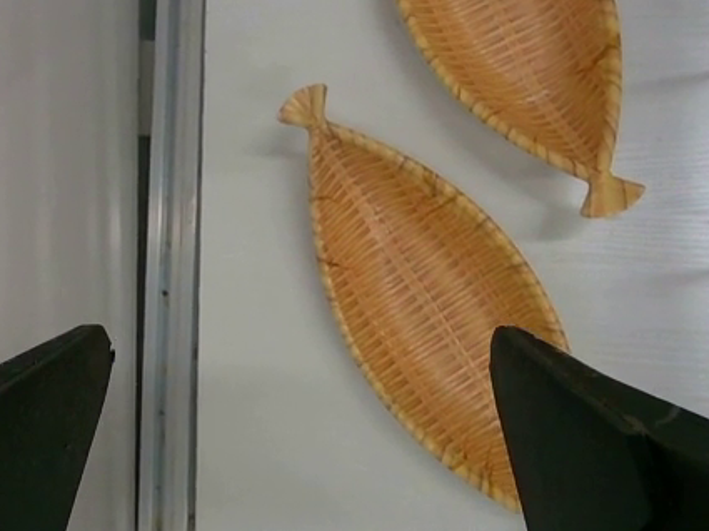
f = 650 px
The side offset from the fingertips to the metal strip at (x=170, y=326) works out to 0.108m to the left.
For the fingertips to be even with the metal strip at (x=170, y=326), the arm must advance 0.180m.
